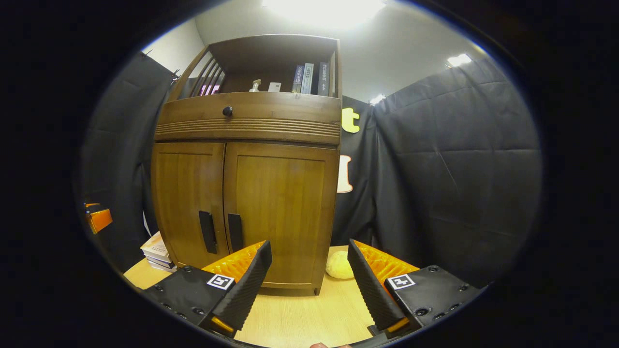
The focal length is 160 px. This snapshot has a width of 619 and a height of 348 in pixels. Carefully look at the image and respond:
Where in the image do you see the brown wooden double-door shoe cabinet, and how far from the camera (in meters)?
(251, 193), 0.336 meters

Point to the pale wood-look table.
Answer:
(309,309)

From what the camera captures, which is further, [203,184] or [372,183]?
[372,183]

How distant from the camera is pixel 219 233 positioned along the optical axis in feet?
1.07

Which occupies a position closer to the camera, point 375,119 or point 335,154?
point 335,154

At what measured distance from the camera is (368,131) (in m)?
1.25

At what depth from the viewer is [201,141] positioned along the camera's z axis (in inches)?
12.05

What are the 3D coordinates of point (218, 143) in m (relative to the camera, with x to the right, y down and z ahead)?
(-0.219, -0.092, 0.314)

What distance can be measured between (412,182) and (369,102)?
103.4cm

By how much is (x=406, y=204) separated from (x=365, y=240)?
47.2 cm

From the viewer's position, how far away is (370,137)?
4.037 feet

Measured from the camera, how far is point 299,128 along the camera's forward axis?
0.34 metres

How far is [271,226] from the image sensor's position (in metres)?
0.35

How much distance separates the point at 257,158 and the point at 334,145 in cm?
18.0

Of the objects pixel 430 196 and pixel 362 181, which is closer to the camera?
pixel 430 196

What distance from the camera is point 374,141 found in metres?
1.21

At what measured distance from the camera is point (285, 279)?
0.38m

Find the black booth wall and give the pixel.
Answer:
[449,169]

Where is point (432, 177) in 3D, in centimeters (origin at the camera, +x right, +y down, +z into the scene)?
(63.4, -0.5, 62.5)

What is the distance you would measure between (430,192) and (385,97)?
100.8 cm
